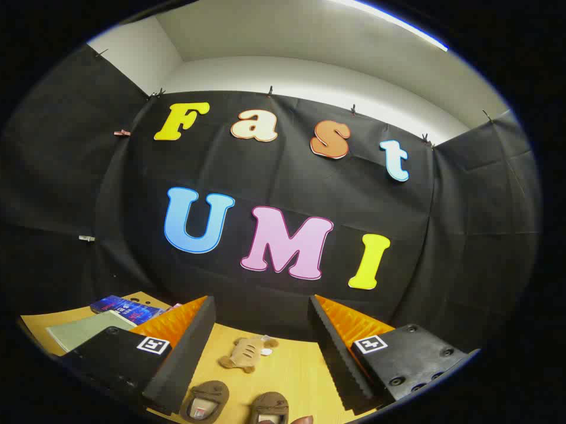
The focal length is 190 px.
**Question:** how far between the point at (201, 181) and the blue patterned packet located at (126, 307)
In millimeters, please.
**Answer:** Roughly 726 mm.

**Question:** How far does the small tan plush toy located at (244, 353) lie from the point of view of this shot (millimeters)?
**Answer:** Roughly 434 mm.

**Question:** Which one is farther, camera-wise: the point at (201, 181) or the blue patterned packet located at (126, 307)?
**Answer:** The point at (201, 181).

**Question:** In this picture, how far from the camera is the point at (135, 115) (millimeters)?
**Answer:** Roughly 906 mm.

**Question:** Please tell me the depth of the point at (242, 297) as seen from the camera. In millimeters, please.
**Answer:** Roughly 760 mm.

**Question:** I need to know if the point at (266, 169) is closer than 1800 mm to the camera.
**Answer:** Yes.

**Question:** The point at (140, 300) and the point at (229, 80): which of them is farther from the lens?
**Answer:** The point at (229, 80).

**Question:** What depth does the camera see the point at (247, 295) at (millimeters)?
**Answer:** Roughly 760 mm.

